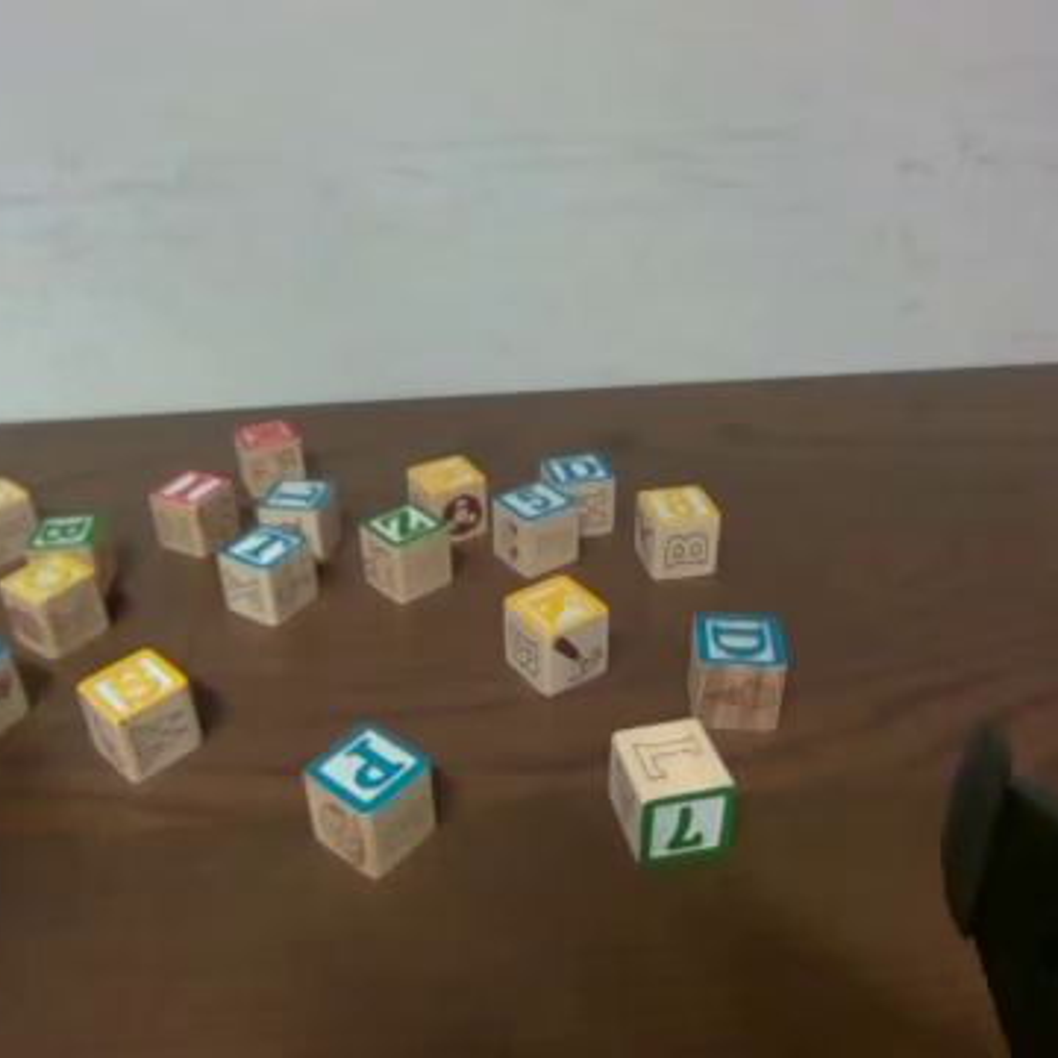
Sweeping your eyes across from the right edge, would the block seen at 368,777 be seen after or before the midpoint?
after
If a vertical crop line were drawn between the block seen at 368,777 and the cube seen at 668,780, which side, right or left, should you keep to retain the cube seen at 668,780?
right
